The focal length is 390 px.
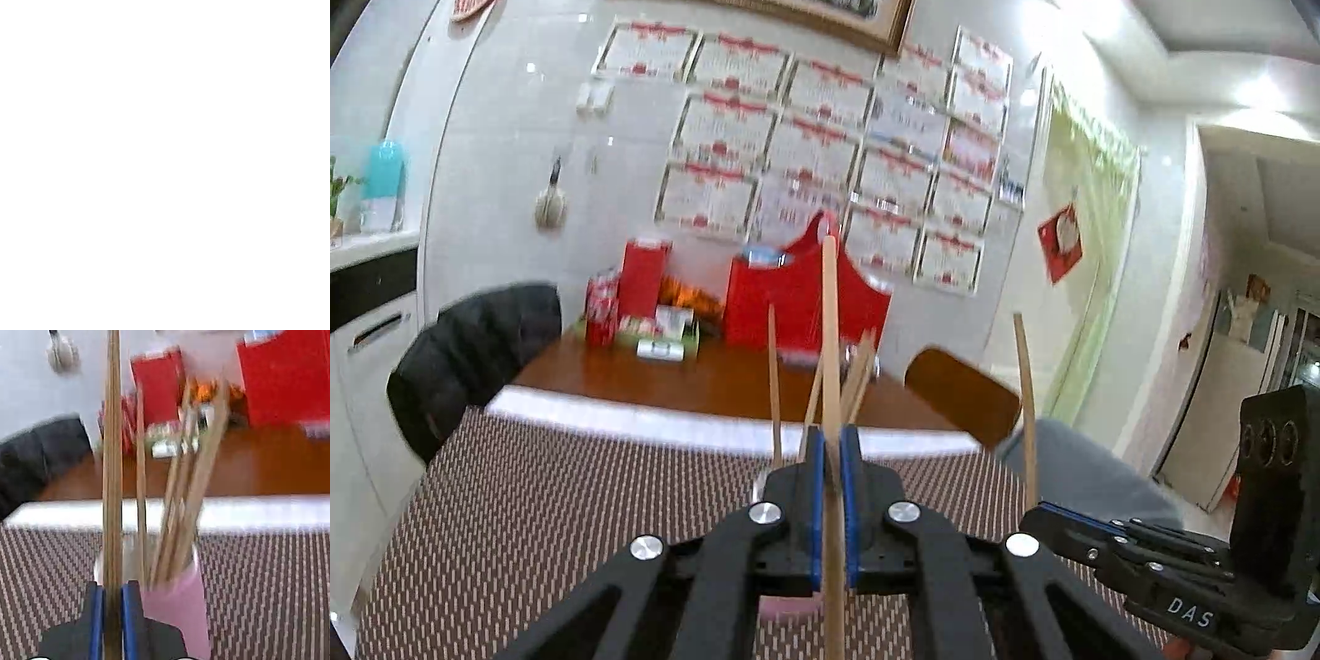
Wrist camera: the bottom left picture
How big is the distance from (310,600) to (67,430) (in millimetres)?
755

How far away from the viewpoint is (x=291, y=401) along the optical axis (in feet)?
2.763

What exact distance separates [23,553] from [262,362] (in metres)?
0.643

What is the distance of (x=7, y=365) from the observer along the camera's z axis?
122.1 cm

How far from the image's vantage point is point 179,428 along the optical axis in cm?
94.5

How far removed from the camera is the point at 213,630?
1.170 ft

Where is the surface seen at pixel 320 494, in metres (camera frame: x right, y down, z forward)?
(0.237, -0.001, 0.558)

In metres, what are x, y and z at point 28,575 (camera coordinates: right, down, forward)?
(-0.181, 0.108, 0.490)

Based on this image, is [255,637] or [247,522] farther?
[247,522]

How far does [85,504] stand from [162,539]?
1.297 feet

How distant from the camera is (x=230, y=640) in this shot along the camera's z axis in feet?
1.117

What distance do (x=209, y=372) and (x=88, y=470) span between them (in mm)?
469

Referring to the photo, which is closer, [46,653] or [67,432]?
[46,653]

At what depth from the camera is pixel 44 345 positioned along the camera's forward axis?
1.154 meters

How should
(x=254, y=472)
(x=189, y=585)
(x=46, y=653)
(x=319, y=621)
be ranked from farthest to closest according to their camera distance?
1. (x=254, y=472)
2. (x=319, y=621)
3. (x=189, y=585)
4. (x=46, y=653)

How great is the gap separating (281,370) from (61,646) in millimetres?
844

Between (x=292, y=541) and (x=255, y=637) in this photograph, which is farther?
(x=292, y=541)

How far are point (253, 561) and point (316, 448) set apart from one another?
378 mm

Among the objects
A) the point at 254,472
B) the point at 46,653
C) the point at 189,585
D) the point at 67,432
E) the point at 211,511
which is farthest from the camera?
the point at 67,432

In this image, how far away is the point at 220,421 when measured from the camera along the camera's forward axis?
296mm

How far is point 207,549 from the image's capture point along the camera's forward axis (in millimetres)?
485

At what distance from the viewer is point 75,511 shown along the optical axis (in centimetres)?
65.0

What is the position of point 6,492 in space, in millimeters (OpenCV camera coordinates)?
(-338, -5, 786)
